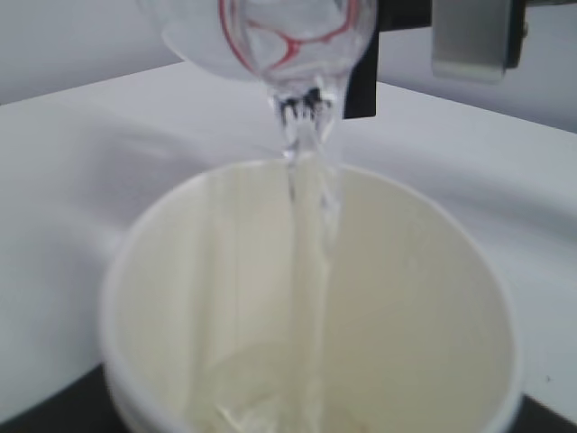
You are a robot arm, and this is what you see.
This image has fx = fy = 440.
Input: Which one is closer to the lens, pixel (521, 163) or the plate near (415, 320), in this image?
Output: This image doesn't seem to have a plate in it.
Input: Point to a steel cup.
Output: The camera can't see the steel cup from here.
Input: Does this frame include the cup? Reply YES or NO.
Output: YES
